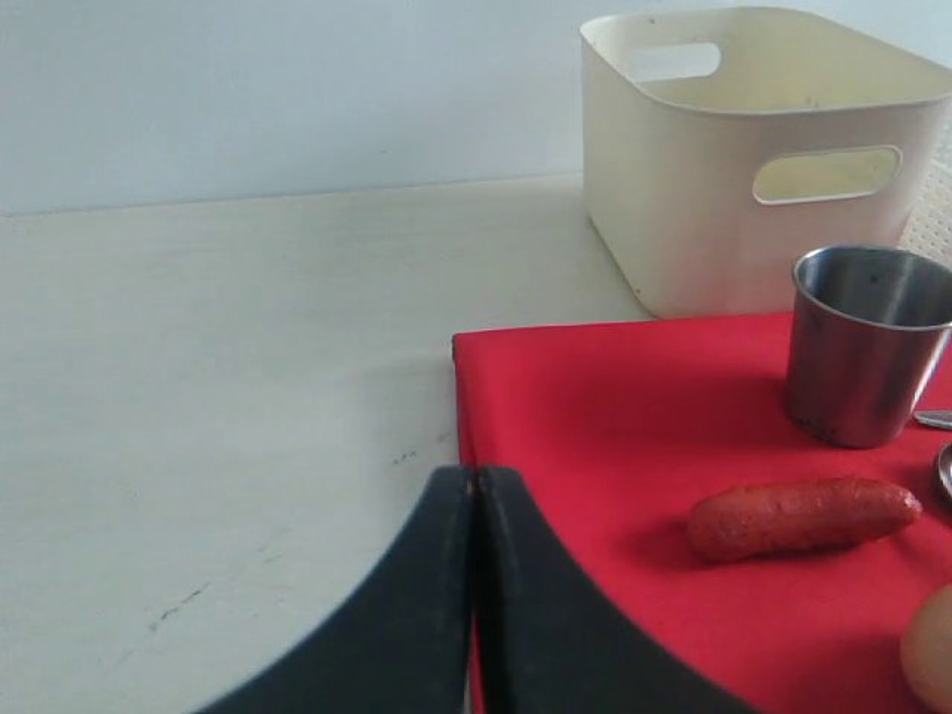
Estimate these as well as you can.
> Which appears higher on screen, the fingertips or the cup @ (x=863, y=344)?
The cup @ (x=863, y=344).
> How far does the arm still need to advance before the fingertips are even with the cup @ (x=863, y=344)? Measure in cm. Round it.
22 cm.
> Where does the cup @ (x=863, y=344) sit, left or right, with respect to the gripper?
Right.
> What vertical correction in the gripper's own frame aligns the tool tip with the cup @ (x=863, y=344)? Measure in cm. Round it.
6 cm down.
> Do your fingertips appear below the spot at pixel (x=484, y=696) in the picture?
No.
